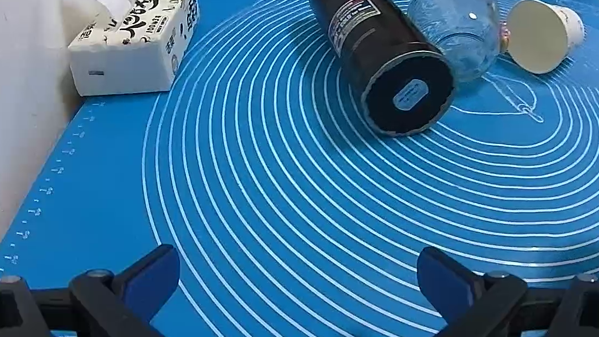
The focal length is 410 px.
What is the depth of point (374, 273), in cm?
20.2
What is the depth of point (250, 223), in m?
0.229
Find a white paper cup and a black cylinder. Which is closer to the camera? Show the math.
White paper cup: at (544, 32), depth ≈ 31.2 cm
Black cylinder: at (401, 76), depth ≈ 24.5 cm
Comparison: 24.5 < 31.2
Answer: black cylinder
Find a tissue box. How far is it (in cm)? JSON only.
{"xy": [136, 54], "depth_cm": 29.7}
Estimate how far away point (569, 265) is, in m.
0.195
